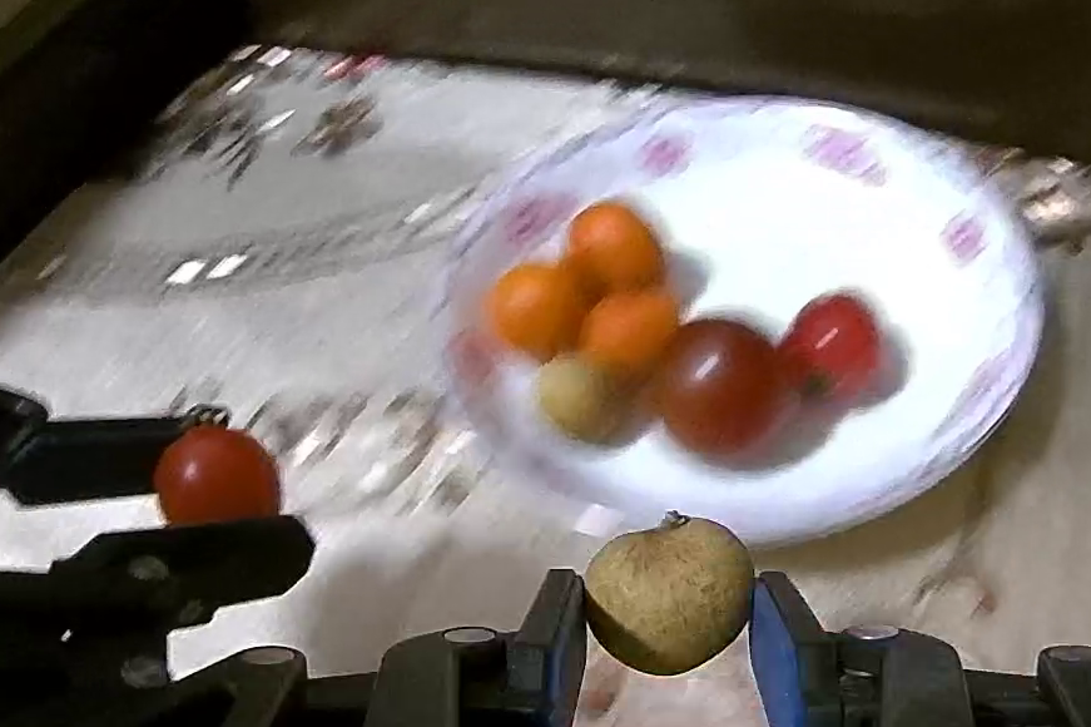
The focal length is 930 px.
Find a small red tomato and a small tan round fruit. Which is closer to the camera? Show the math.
Small red tomato: at (831, 349), depth ≈ 25.1 cm
Small tan round fruit: at (664, 592), depth ≈ 13.1 cm
Compare the depths: 13.1 < 25.1
Closer to the camera: small tan round fruit
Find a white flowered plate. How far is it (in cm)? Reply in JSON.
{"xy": [775, 202], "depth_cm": 31.9}
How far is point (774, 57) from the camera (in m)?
0.351
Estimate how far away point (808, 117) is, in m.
0.319
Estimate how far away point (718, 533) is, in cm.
14.0
